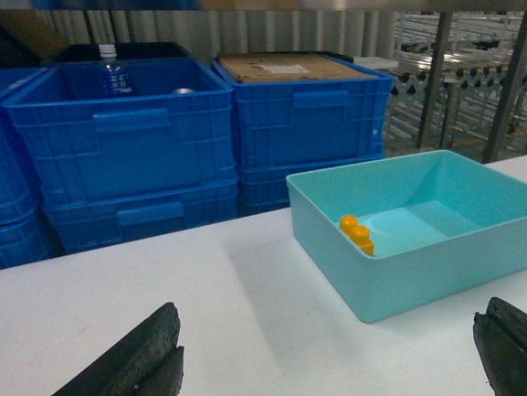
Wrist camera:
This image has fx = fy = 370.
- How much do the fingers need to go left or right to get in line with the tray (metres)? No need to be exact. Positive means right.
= 0.15
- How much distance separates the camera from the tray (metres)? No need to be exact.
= 0.41
